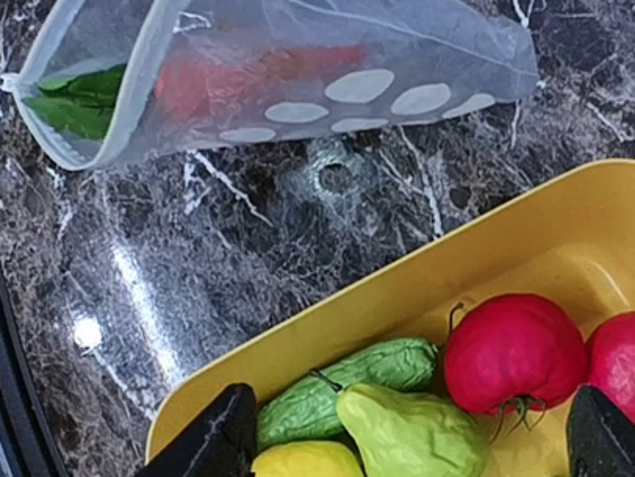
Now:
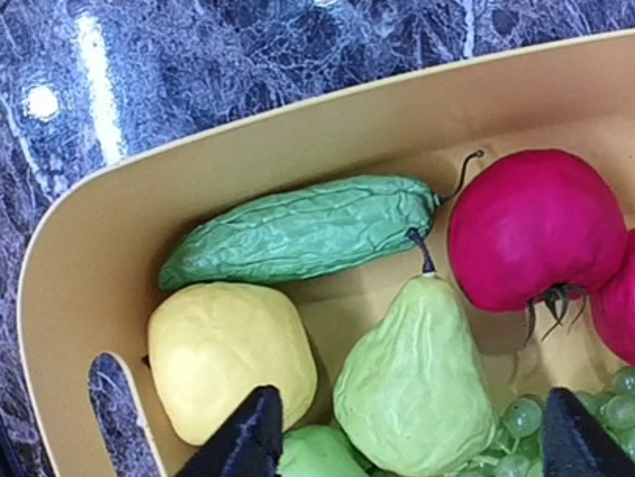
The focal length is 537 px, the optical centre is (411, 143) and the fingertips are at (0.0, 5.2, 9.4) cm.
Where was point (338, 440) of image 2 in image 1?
out of view
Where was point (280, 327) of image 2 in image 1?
[341, 469]
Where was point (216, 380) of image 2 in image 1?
out of view
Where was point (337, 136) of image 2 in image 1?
[353, 319]
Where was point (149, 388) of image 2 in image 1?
out of view
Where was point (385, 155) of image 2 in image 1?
[391, 325]
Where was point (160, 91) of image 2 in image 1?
[212, 313]
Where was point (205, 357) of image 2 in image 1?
out of view
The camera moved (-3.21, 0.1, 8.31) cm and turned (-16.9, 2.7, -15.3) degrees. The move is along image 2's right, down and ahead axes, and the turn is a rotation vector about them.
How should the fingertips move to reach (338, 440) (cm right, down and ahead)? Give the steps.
Match in image 1: out of view, so can't triangulate
Depth: about 20.5 cm
Right of the camera: about -3.1 cm
Down from the camera: about 12.7 cm
Offset = (right, down, depth) - fingertips = (-3.1, 12.7, 20.5) - (0.0, 5.2, 9.4) = (-3.1, 7.5, 11.1) cm
Between the fingers? no
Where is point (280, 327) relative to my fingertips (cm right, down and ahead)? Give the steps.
Match in image 1: (341, 469)
Lens distortion: too large to triangulate
Depth: about 20.2 cm
Right of the camera: about -5.2 cm
Down from the camera: about 7.4 cm
Offset = (right, down, depth) - fingertips = (-5.2, 7.4, 20.2) - (0.0, 5.2, 9.4) = (-5.2, 2.2, 10.8) cm
Between the fingers? no
